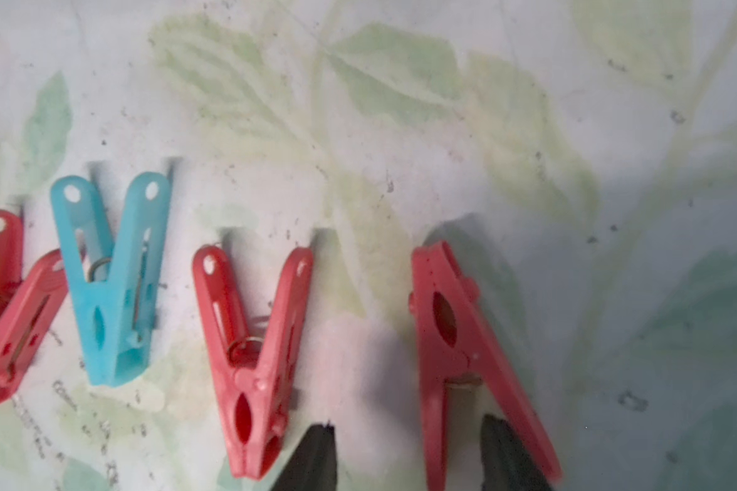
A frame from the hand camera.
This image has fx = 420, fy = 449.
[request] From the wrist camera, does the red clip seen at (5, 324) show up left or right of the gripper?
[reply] Left, I think.
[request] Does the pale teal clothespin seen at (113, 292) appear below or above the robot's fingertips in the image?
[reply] In the image, the pale teal clothespin seen at (113, 292) is above the robot's fingertips.
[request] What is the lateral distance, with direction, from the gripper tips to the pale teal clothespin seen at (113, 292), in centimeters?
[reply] About 7.7 cm to the left.
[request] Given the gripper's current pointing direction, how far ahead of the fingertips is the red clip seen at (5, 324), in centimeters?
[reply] Roughly 3.0 cm ahead of the tips.
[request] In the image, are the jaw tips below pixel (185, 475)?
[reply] No.
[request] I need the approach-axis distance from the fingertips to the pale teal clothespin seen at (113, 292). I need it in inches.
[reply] Estimated 1.1 in.
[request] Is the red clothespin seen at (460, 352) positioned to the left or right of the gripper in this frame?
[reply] Easy: right.
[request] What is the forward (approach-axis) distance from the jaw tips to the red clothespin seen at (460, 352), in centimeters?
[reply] About 0.8 cm along the axis.
